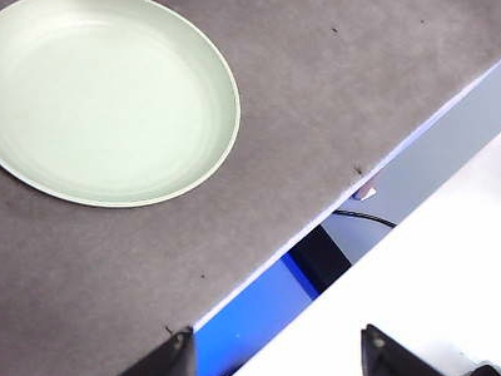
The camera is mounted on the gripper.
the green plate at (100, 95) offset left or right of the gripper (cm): left 14
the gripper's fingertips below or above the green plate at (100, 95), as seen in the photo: below
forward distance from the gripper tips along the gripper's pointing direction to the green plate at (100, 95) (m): 0.34
